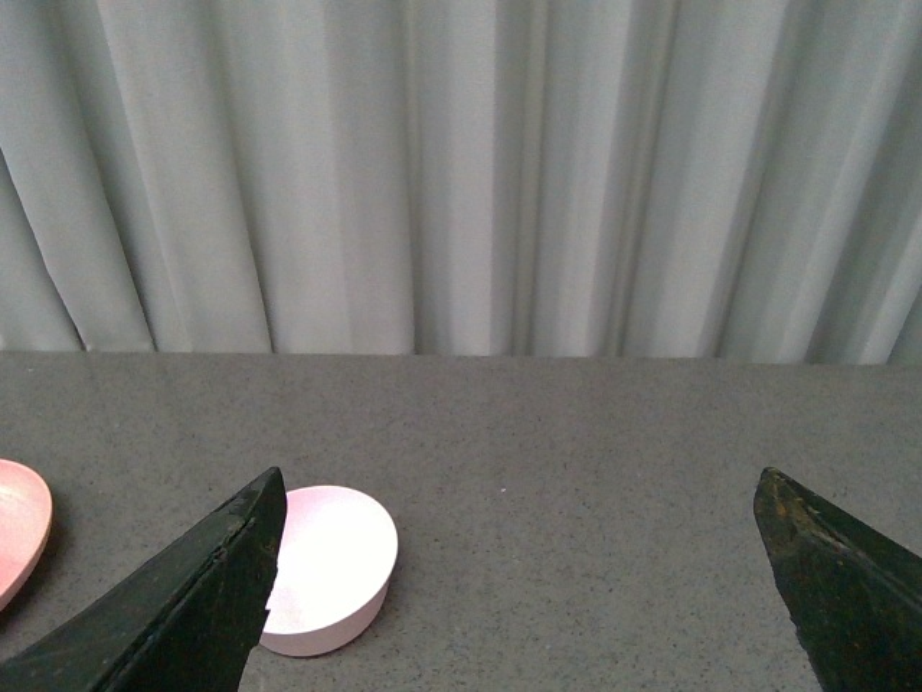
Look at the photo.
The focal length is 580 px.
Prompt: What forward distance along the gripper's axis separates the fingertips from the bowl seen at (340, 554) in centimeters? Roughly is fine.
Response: Something like 23 centimeters.

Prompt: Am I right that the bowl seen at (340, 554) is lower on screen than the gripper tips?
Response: Yes.

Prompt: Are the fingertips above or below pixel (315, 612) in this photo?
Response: The fingertips appear above pixel (315, 612) in the photo.

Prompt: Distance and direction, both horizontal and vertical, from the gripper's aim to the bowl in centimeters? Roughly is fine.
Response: Translate 10 centimeters left and 29 centimeters down.

